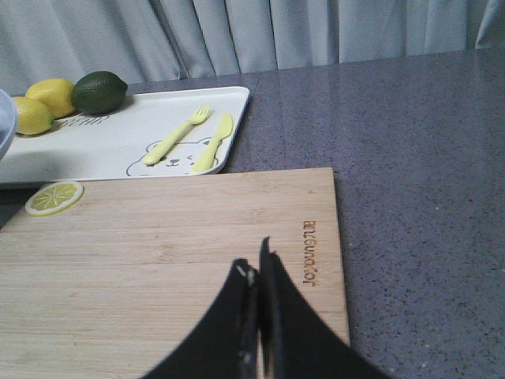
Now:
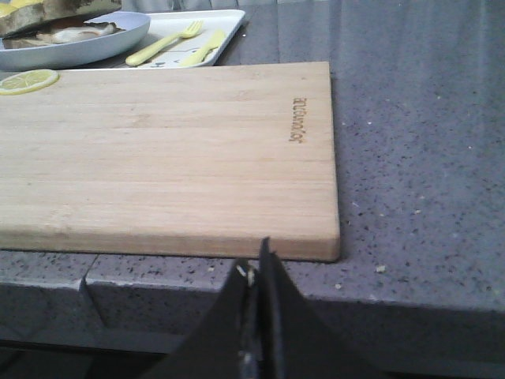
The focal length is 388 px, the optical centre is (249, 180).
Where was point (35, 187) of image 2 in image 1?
[80, 347]
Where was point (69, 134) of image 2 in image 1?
[102, 273]
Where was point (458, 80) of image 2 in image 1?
[455, 182]
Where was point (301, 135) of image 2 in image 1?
[314, 275]
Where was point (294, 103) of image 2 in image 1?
[304, 227]
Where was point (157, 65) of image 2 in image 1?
[172, 163]
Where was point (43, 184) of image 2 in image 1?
[87, 343]
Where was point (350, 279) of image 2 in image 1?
out of view
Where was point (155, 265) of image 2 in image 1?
out of view
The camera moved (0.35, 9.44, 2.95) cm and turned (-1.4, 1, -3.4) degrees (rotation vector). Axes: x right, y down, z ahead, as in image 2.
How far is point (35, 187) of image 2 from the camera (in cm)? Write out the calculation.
Same point in image 1: (80, 347)
Lens distortion: small
Without the rotation = (80, 347) rotated by (1.4, -1, 3.4) degrees = (64, 327)
Disparity in y = 327 − 187 = 140 px
Pixels from centre = 327 − 180 = 147 px
Depth = (focal length × move down − pixels from centre × move ahead) ÷ disparity = (388 × 9.44 − 147 × 2.95) ÷ 140 = (3662.72 − 433.65) ÷ 140 = 3229.07 ÷ 140 = 23.1 cm
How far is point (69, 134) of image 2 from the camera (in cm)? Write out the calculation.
Same point in image 1: (102, 273)
Lens distortion: small
Without the rotation = (102, 273) rotated by (1.4, -1, 3.4) degrees = (90, 255)
Disparity in y = 255 − 134 = 121 px
Pixels from centre = 255 − 180 = 75 px
Depth = (focal length × move down − pixels from centre × move ahead) ÷ disparity = (388 × 9.44 − 75 × 2.95) ÷ 121 = (3662.72 − 221.25) ÷ 121 = 3441.47 ÷ 121 = 28.4 cm
